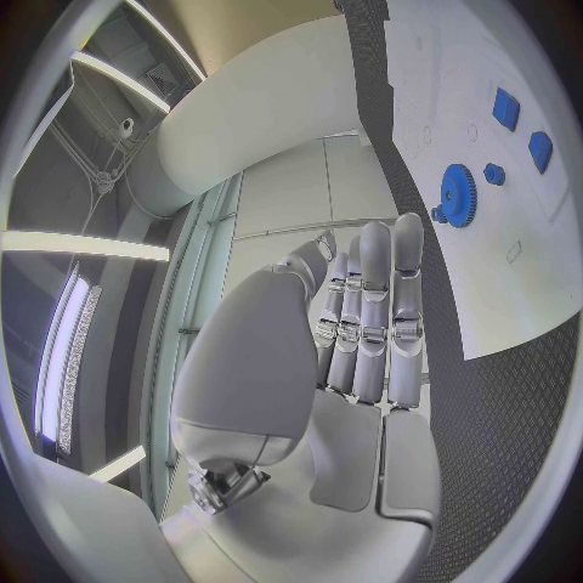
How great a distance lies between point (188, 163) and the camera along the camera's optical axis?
1.191 meters

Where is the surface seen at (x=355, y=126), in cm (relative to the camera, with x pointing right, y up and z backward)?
(48.6, 106.0, -100.6)

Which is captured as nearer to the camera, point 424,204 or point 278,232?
point 424,204

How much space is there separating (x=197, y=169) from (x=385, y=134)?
1.650 meters

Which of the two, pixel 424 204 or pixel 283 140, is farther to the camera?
pixel 283 140

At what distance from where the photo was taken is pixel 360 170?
126.9 cm

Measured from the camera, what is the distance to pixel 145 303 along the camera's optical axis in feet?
4.922

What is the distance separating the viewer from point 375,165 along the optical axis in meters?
1.233

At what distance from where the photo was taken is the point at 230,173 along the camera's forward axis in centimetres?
139.1

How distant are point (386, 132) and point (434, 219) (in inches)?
10.38

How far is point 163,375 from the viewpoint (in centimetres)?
146.6

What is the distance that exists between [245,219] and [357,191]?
1064 mm

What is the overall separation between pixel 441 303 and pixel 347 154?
1.586m

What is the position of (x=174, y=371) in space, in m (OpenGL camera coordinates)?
(-1.451, -0.752, -1.616)

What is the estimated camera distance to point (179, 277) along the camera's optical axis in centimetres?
174.3

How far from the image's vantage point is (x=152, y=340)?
4.507 ft
